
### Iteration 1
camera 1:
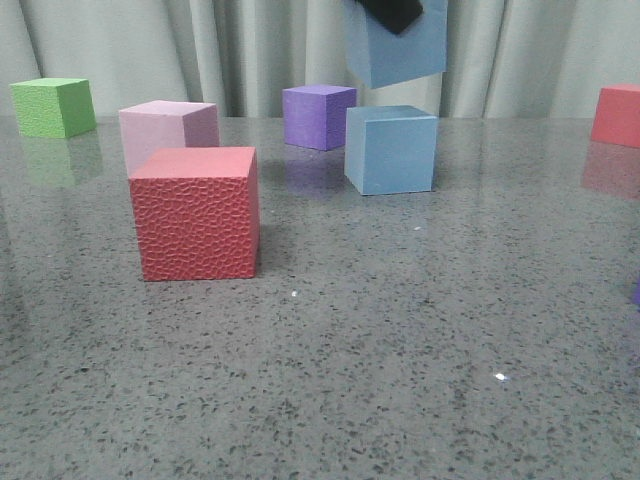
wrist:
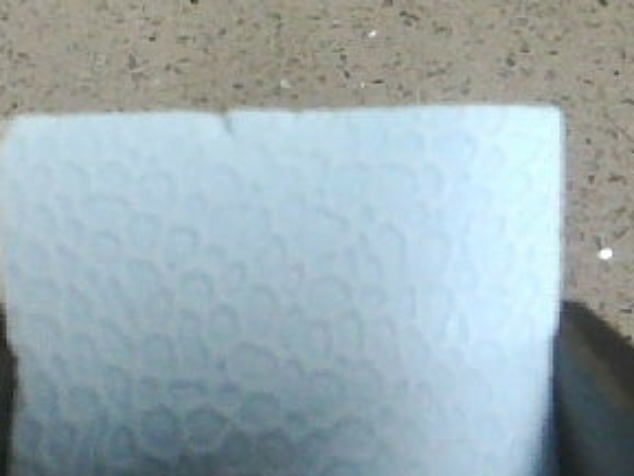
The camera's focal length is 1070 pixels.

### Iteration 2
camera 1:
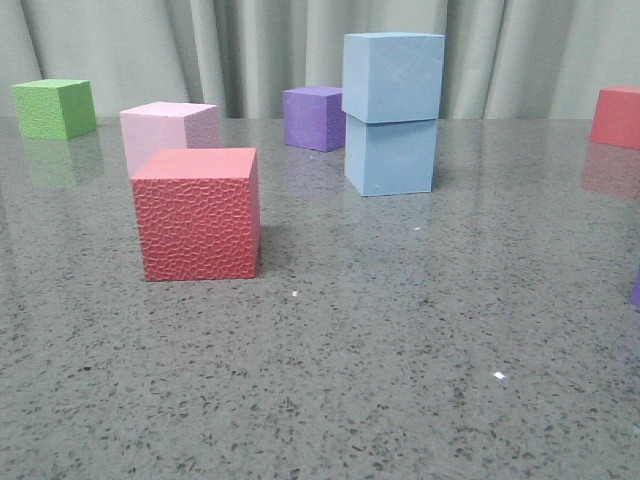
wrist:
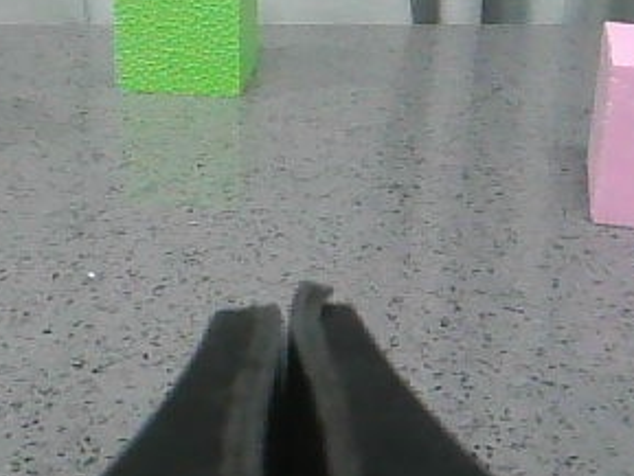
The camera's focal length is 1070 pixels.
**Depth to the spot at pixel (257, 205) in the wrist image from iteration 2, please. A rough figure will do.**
roughly 395 mm

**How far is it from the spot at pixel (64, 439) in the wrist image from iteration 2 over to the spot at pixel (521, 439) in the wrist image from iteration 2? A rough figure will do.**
roughly 112 mm

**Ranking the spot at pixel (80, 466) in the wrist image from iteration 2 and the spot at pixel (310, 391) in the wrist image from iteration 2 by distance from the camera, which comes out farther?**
the spot at pixel (80, 466) in the wrist image from iteration 2

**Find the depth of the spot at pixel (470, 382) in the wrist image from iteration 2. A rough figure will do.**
roughly 295 mm

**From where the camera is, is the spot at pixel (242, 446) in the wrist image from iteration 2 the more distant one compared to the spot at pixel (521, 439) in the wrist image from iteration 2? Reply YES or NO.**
NO

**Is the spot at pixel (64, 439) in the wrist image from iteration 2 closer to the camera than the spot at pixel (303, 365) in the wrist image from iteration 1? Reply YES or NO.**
NO

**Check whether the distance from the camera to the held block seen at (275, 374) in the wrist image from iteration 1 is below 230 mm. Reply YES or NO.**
YES

